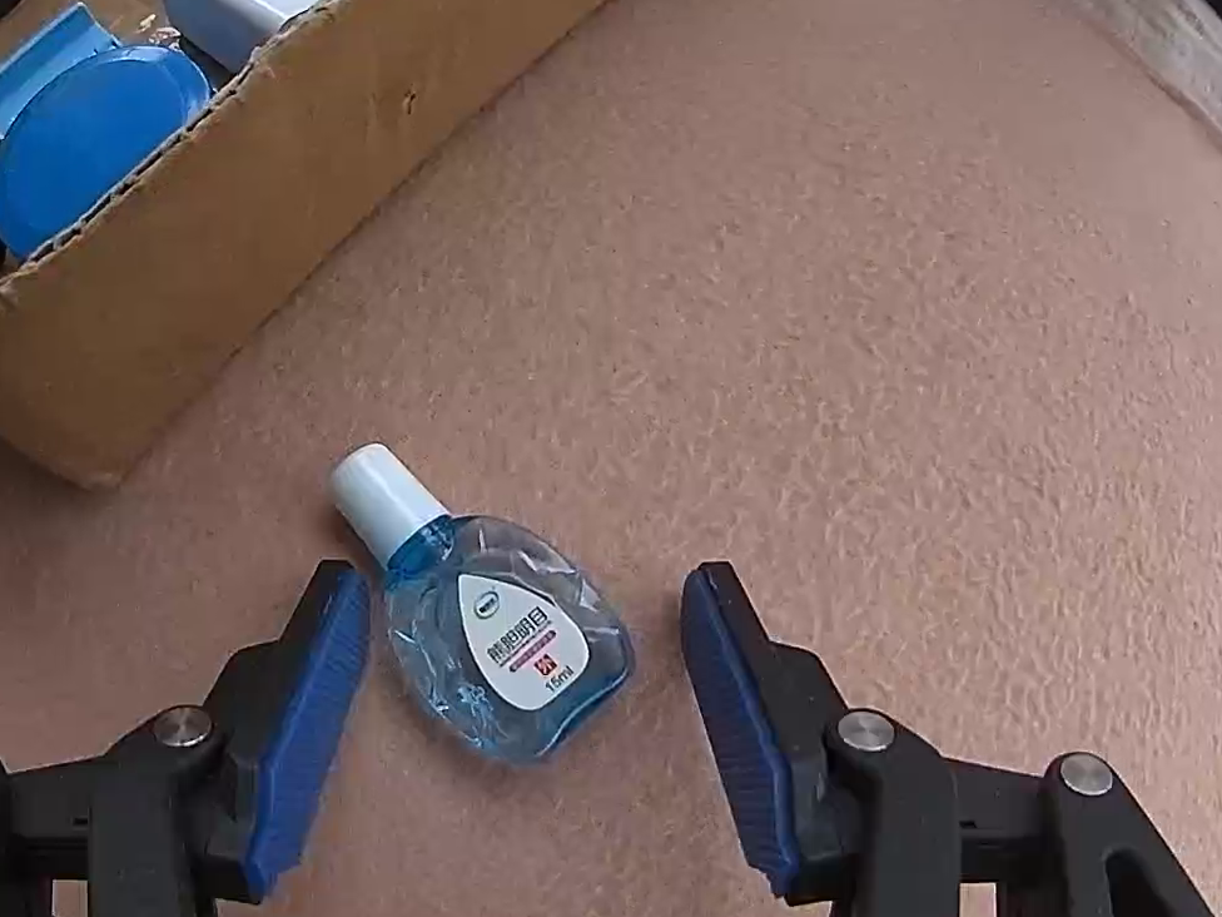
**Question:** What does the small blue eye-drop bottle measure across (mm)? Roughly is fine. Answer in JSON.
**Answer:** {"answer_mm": 27}

